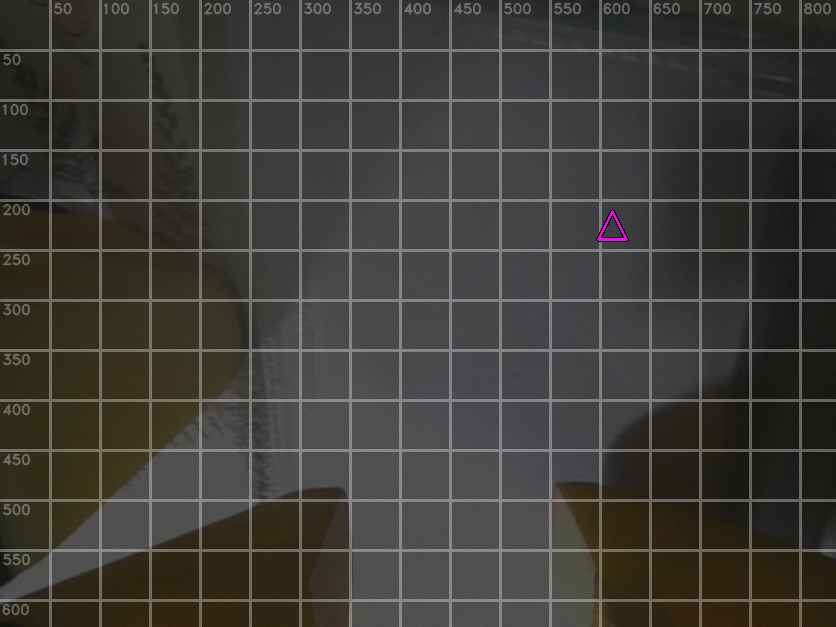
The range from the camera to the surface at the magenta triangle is 8.4cm.
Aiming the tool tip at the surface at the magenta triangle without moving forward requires 1.6cm right and 3.4cm up.
